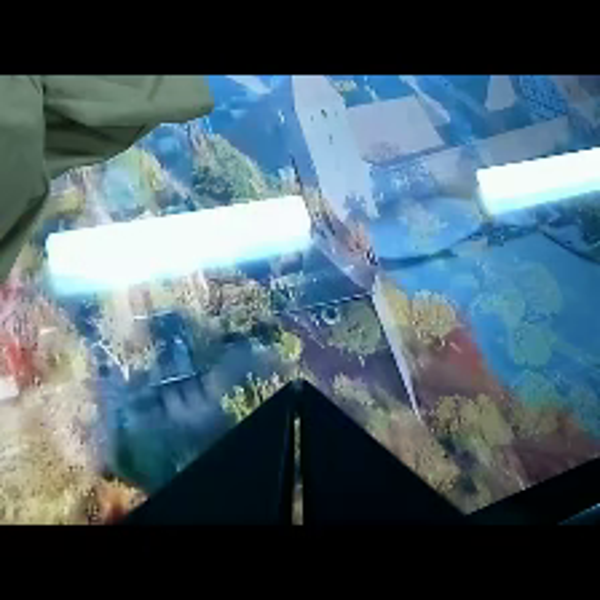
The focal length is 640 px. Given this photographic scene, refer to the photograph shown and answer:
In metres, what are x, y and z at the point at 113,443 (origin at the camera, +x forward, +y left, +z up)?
(0.440, 0.113, -0.091)

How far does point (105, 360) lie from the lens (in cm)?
45.5

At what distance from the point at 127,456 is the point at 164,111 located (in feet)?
0.866

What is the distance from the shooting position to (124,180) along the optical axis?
1.645 feet

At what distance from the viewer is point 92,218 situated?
19.06 inches

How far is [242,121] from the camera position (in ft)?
1.812

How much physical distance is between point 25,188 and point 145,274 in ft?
0.340

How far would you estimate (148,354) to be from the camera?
1.525 feet

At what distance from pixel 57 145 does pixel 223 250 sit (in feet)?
0.475

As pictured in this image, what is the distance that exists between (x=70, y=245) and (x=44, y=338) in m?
0.073

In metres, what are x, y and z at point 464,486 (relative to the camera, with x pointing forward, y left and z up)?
(0.517, -0.148, -0.141)

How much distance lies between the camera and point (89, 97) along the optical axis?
468 millimetres

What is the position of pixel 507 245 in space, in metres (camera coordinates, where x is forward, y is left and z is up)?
(0.598, -0.212, 0.061)

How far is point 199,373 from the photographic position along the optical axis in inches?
18.57

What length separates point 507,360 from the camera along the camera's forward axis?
0.561 m

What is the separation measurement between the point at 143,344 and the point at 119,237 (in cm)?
8.6

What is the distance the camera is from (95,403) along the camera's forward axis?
44.4 cm

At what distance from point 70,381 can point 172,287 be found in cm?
10.1
